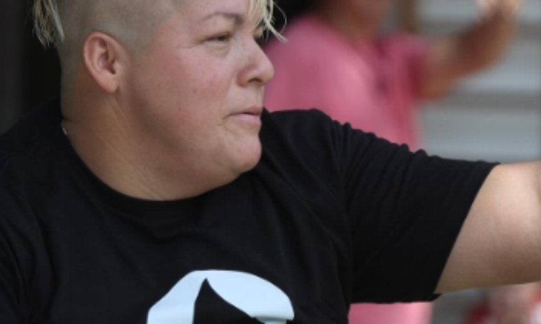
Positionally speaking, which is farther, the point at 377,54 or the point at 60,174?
the point at 377,54

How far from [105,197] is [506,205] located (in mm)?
621

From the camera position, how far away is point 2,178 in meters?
4.29

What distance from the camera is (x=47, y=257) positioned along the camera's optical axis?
165 inches

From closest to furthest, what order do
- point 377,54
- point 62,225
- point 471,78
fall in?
point 62,225 < point 377,54 < point 471,78

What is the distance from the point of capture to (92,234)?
4269 millimetres

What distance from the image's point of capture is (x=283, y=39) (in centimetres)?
488

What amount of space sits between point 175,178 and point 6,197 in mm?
315

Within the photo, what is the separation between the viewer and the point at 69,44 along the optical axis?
15.0 ft

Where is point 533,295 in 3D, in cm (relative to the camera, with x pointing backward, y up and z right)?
(-1014, -47, 93)

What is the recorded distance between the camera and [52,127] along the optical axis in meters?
4.57

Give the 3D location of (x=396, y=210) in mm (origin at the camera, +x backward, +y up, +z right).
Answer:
(-4499, -75, 197)

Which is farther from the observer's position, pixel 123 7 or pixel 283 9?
pixel 283 9

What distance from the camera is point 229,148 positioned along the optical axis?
4.36 m

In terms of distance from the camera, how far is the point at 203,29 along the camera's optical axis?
4.37 meters

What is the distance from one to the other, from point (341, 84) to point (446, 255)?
3541mm

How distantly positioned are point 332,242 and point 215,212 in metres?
0.19

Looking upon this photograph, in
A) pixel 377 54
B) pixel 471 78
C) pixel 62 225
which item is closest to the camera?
pixel 62 225

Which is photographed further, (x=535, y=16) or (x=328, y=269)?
(x=535, y=16)

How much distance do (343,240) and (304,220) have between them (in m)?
0.09

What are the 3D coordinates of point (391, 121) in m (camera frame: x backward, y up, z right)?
(-8.22, 0.12, 0.34)

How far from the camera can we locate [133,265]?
4257mm

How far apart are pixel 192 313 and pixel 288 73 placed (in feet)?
12.6
